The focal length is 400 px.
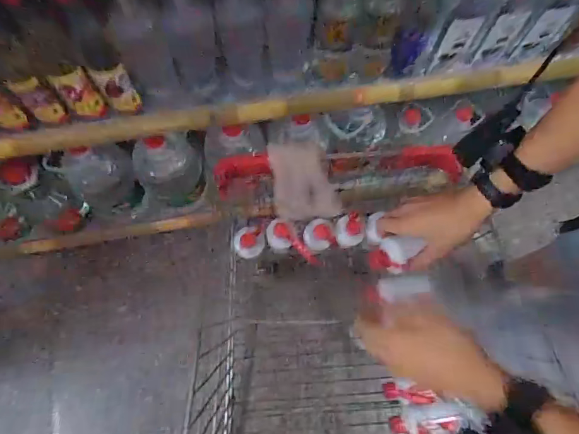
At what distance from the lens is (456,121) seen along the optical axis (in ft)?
3.22

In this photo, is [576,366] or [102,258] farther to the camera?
[102,258]

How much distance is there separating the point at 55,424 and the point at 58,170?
0.71 meters

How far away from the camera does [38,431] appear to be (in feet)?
3.51

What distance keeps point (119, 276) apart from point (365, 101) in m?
0.84

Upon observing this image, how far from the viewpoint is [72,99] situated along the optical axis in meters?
0.64

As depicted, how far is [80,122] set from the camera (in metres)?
0.70

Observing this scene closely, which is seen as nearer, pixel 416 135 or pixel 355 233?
pixel 355 233

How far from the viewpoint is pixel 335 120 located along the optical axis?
0.90 metres

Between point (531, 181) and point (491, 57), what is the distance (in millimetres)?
455

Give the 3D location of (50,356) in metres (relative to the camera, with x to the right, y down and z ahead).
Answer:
(-0.663, 0.387, 1.112)

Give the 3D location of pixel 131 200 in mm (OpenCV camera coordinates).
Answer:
(-381, -39, 969)

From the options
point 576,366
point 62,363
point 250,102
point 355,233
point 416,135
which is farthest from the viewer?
point 62,363

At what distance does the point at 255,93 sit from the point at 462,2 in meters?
0.38

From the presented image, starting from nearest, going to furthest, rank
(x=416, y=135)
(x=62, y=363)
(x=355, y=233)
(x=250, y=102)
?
(x=355, y=233) → (x=250, y=102) → (x=416, y=135) → (x=62, y=363)

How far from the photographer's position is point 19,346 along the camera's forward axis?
1091mm

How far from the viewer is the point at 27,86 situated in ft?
2.01

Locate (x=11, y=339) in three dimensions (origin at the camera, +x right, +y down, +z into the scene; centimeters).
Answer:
(-75.1, 33.2, 108.5)

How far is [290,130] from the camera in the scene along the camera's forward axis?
88.8 centimetres

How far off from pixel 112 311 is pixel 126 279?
3.77 inches

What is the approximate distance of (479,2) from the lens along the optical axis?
645 millimetres

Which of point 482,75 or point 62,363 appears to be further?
point 62,363

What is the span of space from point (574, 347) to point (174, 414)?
3.181 feet
